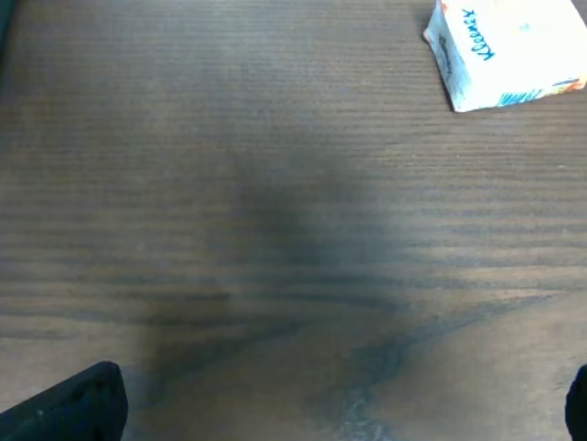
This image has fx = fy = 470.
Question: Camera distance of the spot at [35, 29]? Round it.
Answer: 23 cm

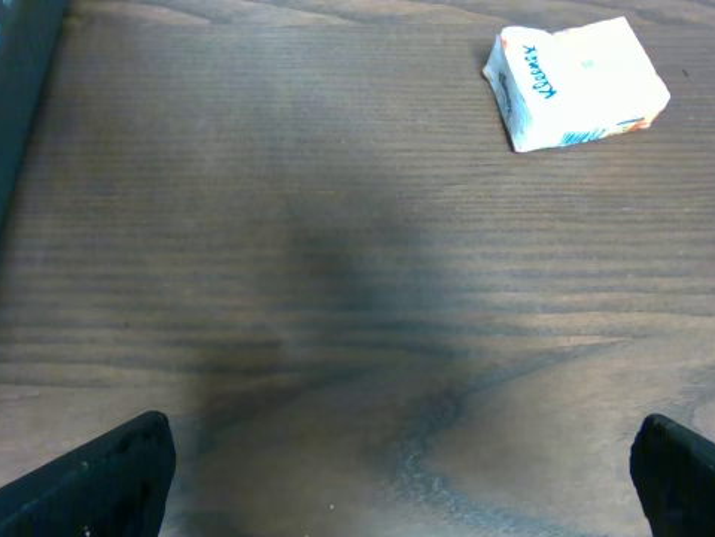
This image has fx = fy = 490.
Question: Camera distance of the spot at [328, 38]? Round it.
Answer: 24 cm

